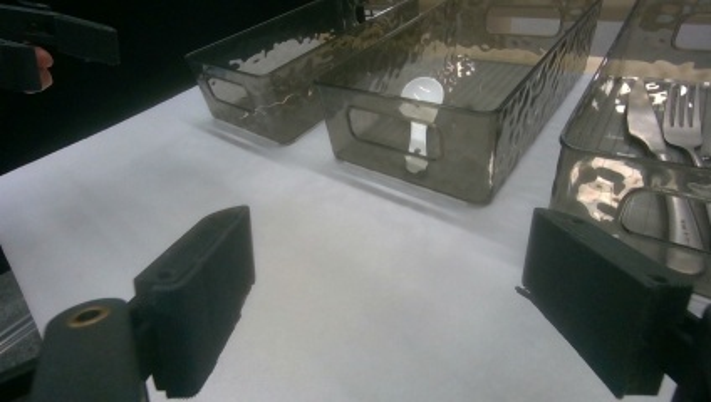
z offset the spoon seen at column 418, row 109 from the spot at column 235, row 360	3.4 centimeters
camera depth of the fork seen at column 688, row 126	29.1 centimeters
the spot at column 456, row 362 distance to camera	18.6 centimeters
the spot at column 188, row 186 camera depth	35.0 centimeters
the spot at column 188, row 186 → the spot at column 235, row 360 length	20.0 centimeters
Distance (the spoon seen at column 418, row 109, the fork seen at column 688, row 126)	23.2 centimeters
